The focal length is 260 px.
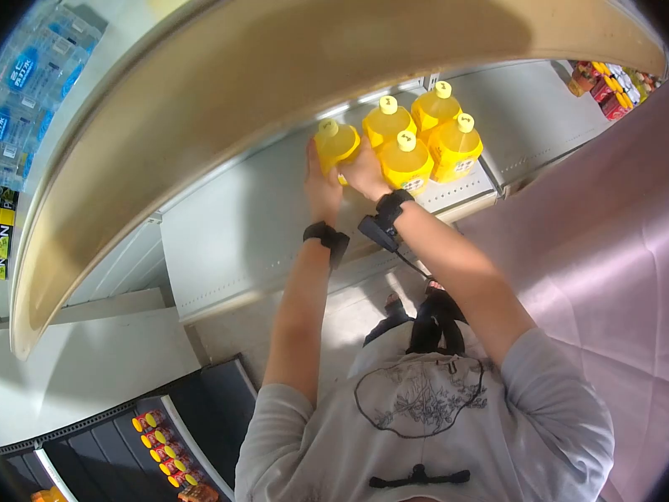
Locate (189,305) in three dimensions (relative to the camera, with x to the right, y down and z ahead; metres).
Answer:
(-0.406, 0.149, 0.627)

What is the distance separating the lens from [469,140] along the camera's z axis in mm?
370

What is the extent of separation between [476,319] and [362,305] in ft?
3.541

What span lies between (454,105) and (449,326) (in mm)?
416

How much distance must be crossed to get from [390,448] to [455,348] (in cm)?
25.1

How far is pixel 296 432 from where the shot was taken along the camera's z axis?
0.207 metres

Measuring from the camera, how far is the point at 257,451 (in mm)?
181

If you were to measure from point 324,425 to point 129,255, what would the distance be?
105.3 centimetres

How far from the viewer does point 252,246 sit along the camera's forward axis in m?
0.599

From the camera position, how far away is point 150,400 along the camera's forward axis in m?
0.759

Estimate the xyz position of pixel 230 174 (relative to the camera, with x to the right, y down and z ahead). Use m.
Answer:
(-0.274, -0.203, 0.621)

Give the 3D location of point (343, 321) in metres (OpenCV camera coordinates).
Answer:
(0.047, 0.362, 1.289)

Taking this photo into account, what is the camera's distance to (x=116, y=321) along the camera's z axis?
0.929 m

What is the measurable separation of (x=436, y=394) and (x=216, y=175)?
0.688 meters

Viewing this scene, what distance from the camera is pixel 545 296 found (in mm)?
543

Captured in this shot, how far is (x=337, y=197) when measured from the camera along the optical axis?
0.447 m

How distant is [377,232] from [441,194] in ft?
0.791

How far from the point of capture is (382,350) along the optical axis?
0.430 m
